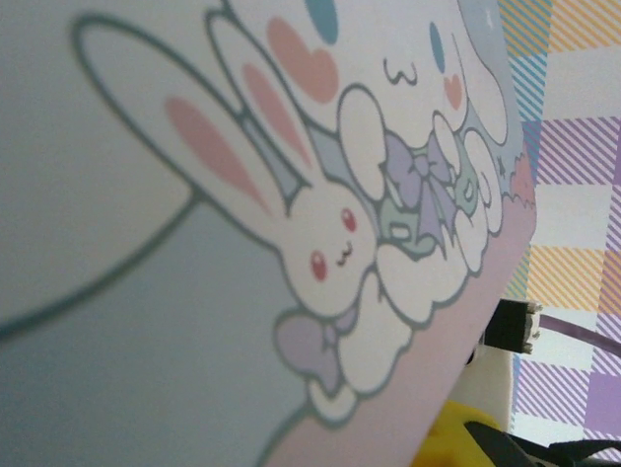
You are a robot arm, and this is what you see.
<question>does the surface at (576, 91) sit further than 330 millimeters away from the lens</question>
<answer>yes</answer>
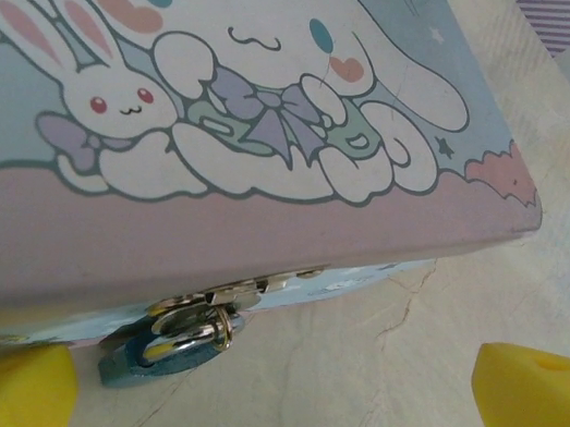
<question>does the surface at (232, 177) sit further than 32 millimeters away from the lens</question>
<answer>yes</answer>
